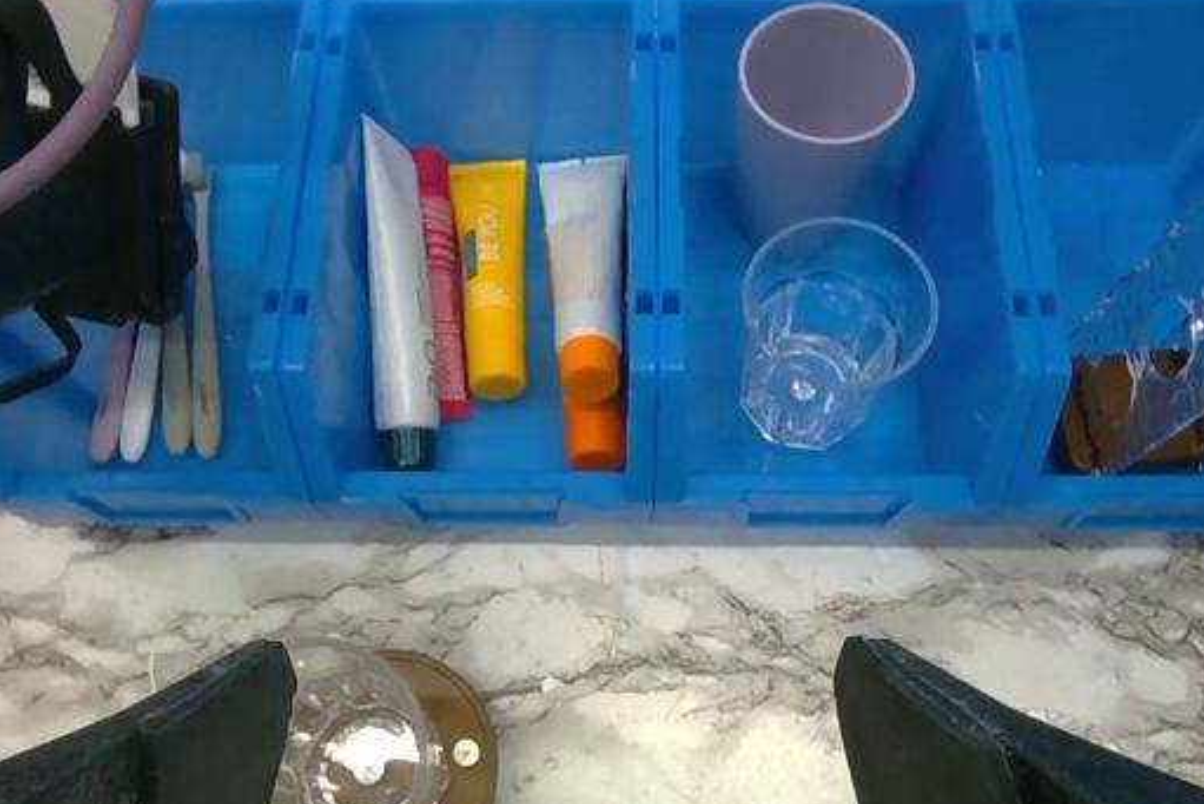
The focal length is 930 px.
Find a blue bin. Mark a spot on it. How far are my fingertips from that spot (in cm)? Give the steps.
Where the fingertips would meet: at (562, 656), depth ~ 14.9 cm
Blue bin: at (536, 71), depth ~ 46.2 cm
Ahead = object depth - fingertip depth = 46.2 - 14.9 = 31.3 cm
Right of the fingertips ~ -2.8 cm
Down from the fingertips ~ -25.3 cm
Total distance = sqrt(ahead**2 + right**2 + down**2) = sqrt(31.3**2 + (-2.8)**2 + (-25.3)**2) = 40.3 cm
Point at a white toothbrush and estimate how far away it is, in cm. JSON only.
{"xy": [206, 295], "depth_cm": 49.9}
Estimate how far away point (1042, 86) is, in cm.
46.2
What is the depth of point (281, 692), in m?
0.14
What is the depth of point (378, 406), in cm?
44.7
